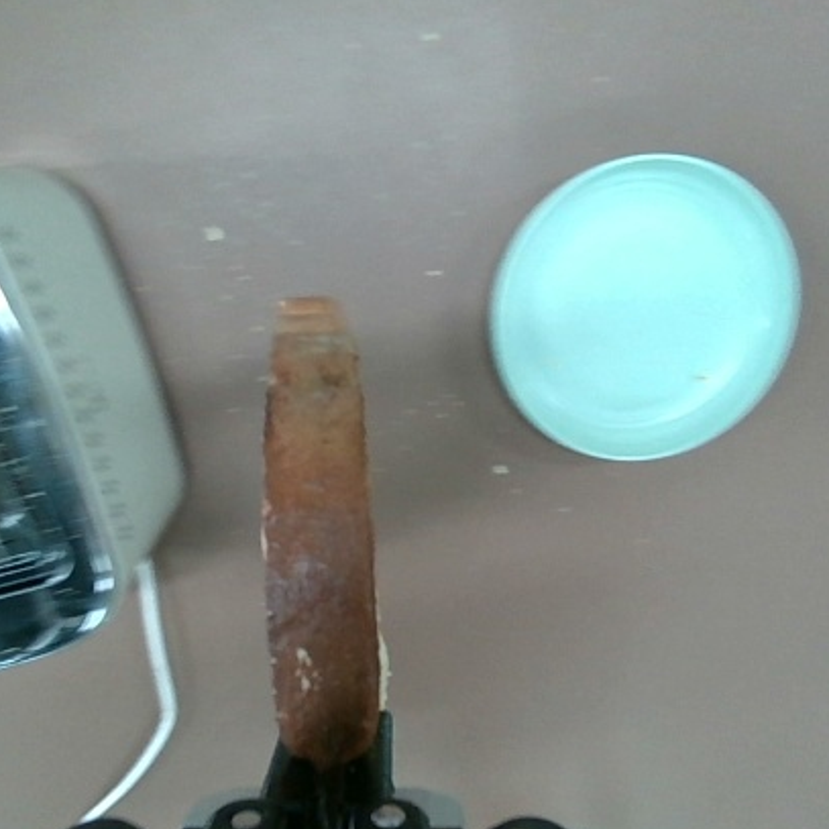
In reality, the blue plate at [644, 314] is 8.0 inches wide.
